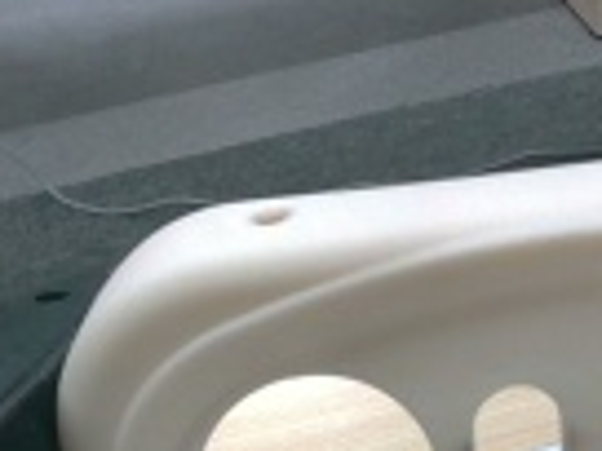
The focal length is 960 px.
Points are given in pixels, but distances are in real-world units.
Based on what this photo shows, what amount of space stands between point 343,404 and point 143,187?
1.272 m

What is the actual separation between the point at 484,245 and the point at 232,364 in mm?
21

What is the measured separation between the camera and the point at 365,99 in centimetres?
164.5

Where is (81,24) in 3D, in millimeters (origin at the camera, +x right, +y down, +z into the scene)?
(-416, -394, 1995)

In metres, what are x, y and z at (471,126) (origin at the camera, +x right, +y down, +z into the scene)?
(0.278, -0.161, 1.535)

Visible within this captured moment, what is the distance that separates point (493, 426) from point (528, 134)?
125.8 cm

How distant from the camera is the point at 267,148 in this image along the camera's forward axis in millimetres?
1581

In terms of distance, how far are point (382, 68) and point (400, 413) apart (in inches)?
57.16

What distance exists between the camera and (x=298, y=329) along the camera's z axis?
72 millimetres

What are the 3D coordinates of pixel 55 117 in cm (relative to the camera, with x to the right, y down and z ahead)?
(-41.0, -18.5, 175.5)

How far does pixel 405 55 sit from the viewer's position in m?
1.732

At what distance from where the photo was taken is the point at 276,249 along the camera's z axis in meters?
0.071

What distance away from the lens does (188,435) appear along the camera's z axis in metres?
0.075

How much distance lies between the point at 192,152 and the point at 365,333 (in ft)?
5.087

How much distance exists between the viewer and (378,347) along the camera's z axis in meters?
0.072

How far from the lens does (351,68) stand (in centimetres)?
172.6

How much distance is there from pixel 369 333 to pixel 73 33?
1.992m

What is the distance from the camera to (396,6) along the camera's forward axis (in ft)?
6.132
